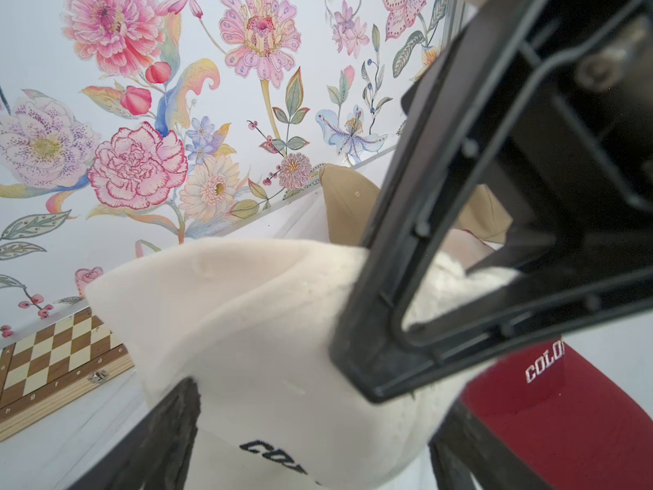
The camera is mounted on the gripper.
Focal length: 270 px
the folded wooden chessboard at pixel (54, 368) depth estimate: 13.4 inches
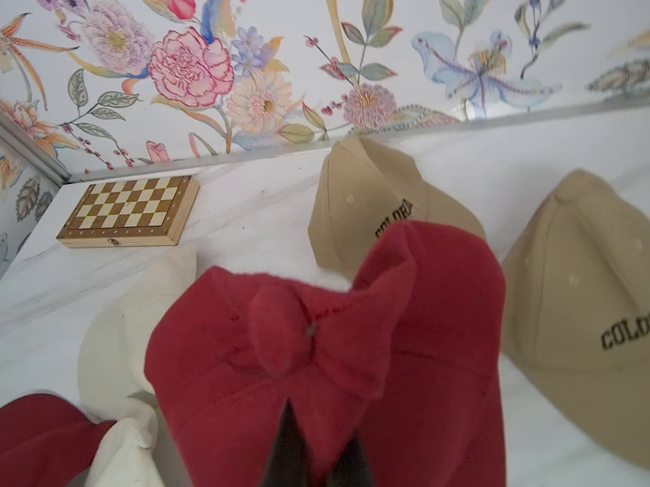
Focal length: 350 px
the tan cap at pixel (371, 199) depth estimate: 16.1 inches
